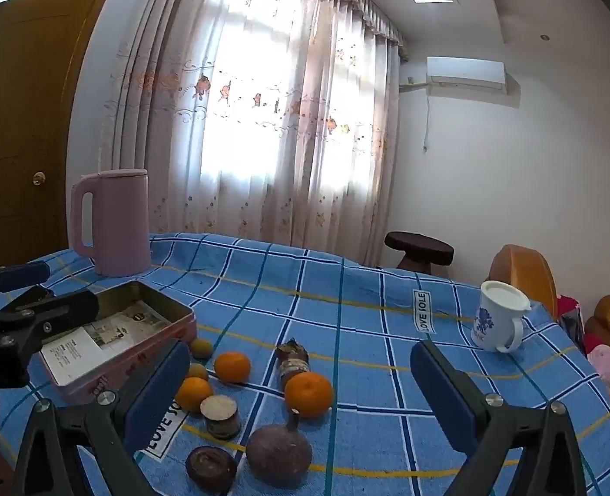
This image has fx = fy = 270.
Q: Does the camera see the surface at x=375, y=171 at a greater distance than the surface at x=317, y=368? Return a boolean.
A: true
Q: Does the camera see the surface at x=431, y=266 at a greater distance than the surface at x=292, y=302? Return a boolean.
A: true
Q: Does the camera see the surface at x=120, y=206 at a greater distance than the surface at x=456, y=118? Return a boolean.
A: false
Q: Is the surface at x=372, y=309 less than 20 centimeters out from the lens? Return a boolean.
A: false
